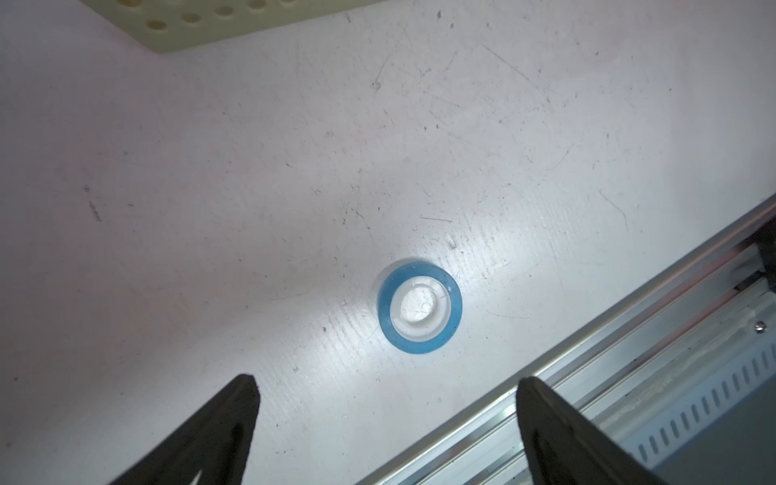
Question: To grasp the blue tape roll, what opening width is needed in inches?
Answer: 2.1 inches.

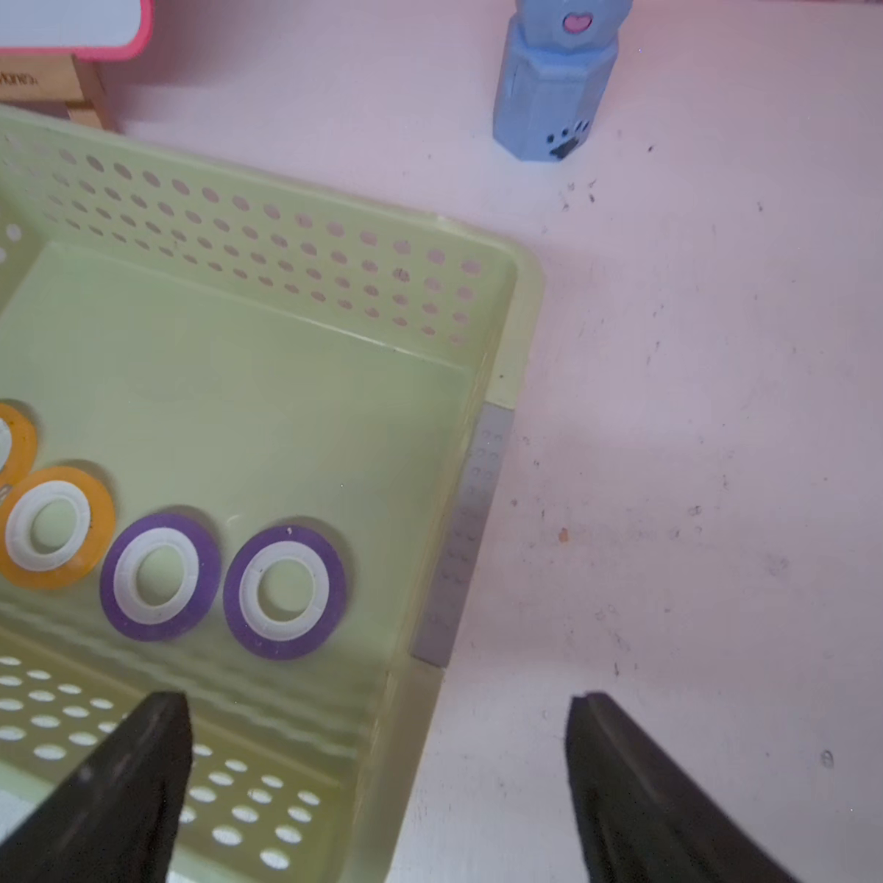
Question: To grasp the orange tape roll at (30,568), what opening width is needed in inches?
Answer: 2.2 inches.

